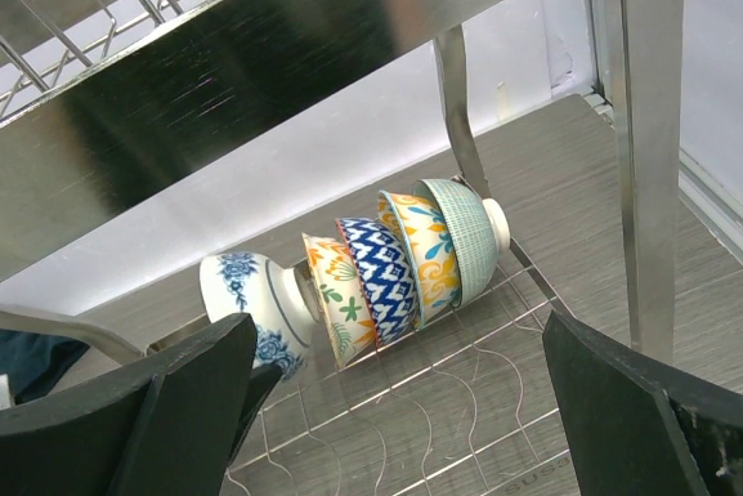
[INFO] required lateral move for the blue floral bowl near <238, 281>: Left
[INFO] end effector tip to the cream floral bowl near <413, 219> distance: 24 cm
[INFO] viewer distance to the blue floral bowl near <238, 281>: 37 cm
